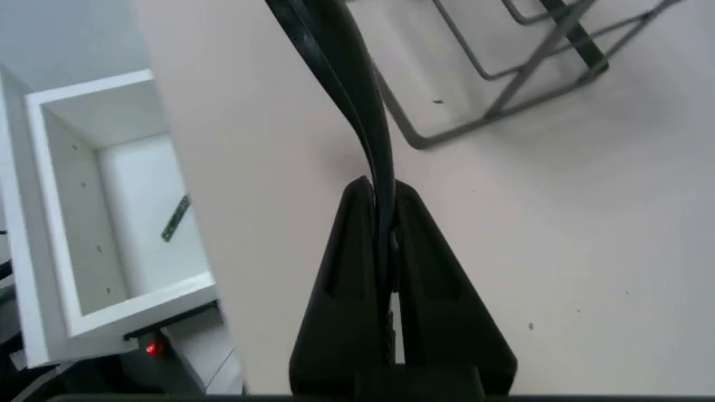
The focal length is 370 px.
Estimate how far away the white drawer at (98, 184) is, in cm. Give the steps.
Real size ~ 37.9 cm
Edges: (83, 84), (125, 350)
Size in pixels = sqrt((125 - 83)**2 + (350 - 84)**2) = 269 px
Depth = focal length * real size / size in pixels = 370 * 37.9 / 269 = 52.1 cm
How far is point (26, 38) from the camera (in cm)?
101.8
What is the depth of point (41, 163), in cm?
44.4
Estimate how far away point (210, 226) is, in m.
0.180
